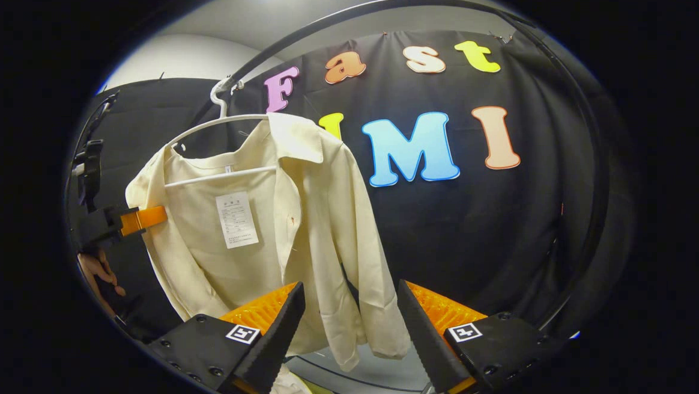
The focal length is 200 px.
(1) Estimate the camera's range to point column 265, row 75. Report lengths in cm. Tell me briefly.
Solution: The depth is 93.6 cm.
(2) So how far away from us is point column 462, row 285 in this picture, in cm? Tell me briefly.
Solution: Somewhere near 71.8 cm.
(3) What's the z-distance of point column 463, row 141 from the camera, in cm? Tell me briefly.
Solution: Around 61.7 cm.
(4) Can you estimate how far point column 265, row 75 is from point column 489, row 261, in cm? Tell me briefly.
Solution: It's about 175.4 cm.
